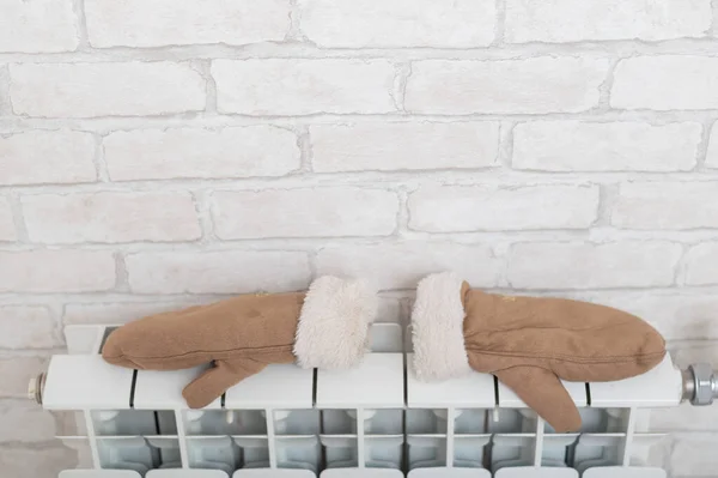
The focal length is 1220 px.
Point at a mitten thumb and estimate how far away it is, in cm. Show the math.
Position in the image: (543, 395)
Edge pixels: (510, 368), (579, 425)
Size in pixels = √((579 − 510)² + (425 − 368)²) = 89 px
Real size ≈ 8.4 cm
Distance = focal length × real size ÷ size in pixels = 1220 × 8.4 ÷ 89 = 115.1 cm
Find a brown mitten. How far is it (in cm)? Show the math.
Position in the image: (250, 334)
Edge pixels: (104, 358), (375, 315)
Size in pixels = √((375 − 104)² + (358 − 315)²) = 274 px
Real size ≈ 25.6 cm
Distance = focal length × real size ÷ size in pixels = 1220 × 25.6 ÷ 274 = 114.0 cm
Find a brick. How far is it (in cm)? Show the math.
Position in the image: (505, 85)
Edge pixels: (407, 90), (601, 83)
Size in pixels = √((601 − 407)² + (90 − 83)²) = 194 px
Real size ≈ 17.9 cm
Distance = focal length × real size ÷ size in pixels = 1220 × 17.9 ÷ 194 = 112.6 cm
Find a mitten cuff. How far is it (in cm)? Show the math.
Position in the image: (439, 328)
Edge pixels: (439, 273), (439, 379)
Size in pixels = 379 − 273 = 106 px
Real size ≈ 9.8 cm
Distance = focal length × real size ÷ size in pixels = 1220 × 9.8 ÷ 106 = 112.8 cm
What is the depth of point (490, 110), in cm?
113.8
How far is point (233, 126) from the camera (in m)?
1.148
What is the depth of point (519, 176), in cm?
117.1
